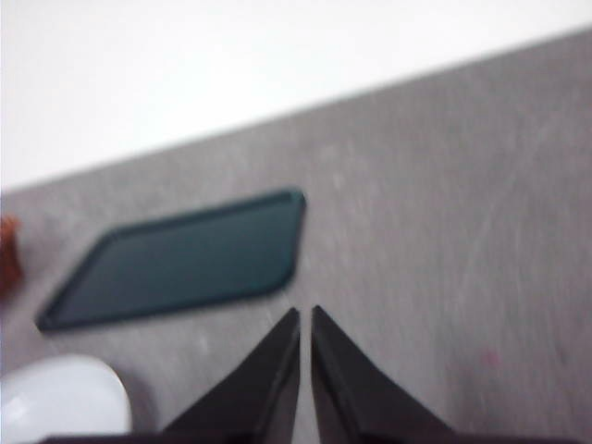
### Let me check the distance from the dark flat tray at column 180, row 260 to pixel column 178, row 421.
36.9 cm

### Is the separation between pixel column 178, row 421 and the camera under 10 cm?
Yes

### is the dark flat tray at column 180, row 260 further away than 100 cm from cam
No

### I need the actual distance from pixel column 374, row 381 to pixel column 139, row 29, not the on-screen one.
72.2 cm

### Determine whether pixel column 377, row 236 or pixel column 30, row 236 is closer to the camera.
Pixel column 377, row 236

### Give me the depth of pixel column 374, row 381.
8.1 cm

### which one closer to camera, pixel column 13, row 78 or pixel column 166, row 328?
Pixel column 166, row 328

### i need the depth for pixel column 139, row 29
66.1 cm

